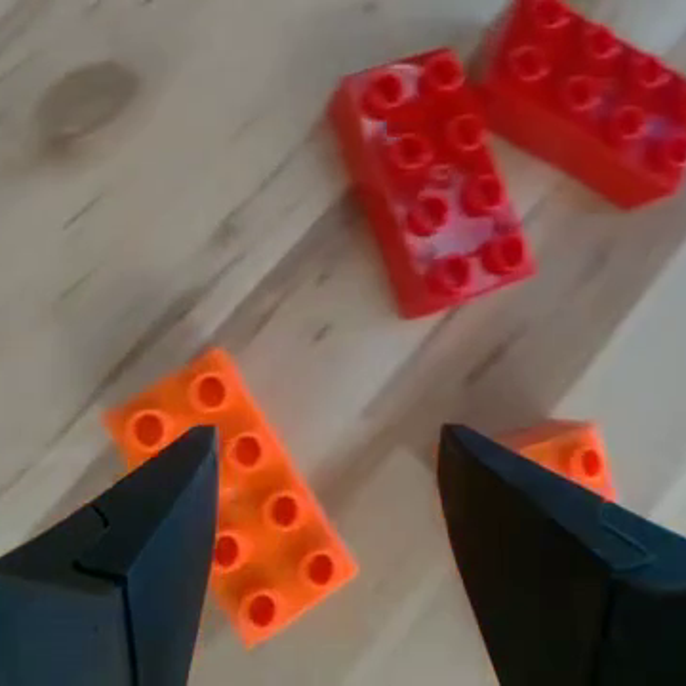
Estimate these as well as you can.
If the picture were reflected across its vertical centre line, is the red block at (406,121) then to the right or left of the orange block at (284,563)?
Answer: Left
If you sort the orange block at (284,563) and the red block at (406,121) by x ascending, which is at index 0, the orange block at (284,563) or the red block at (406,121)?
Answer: The orange block
